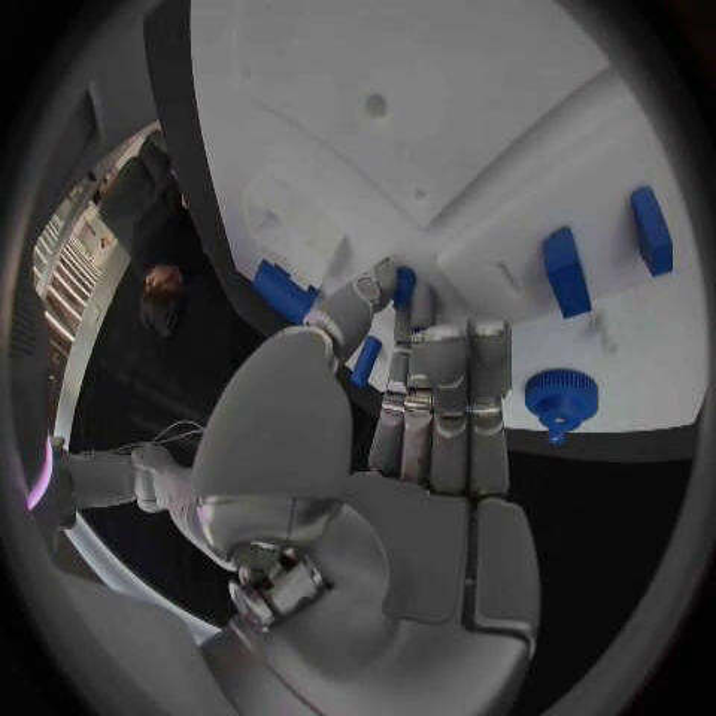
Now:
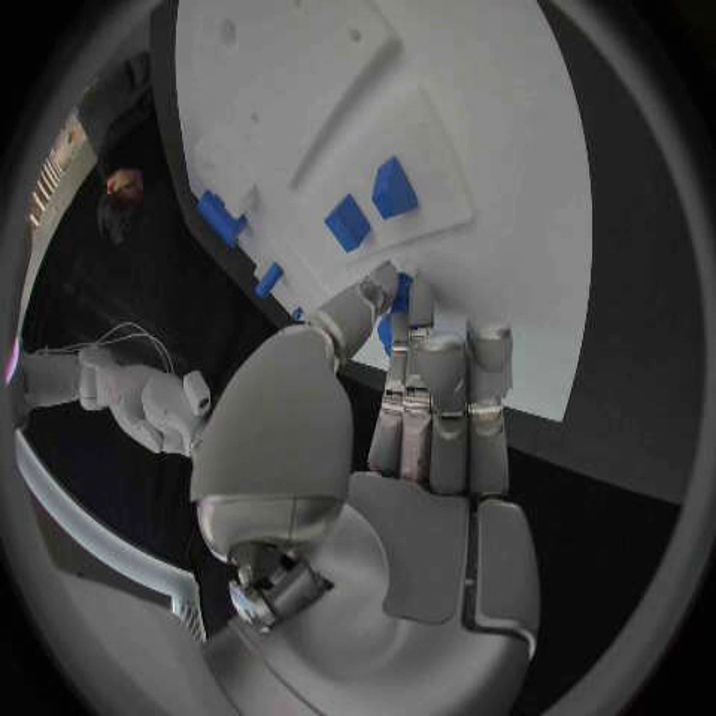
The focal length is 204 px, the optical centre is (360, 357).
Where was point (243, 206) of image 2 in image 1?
[327, 269]
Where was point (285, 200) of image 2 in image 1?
[402, 248]
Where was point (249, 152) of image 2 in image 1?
[336, 183]
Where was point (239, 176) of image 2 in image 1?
[319, 225]
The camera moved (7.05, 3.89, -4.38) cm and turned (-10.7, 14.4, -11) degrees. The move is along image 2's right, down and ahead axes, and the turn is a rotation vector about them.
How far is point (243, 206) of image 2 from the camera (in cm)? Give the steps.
Same point in image 1: (327, 269)
Lens distortion: too large to triangulate
Depth ≈ 15.8 cm
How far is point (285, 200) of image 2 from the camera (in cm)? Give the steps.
Same point in image 1: (402, 248)
Lens distortion: too large to triangulate
Depth ≈ 14.5 cm
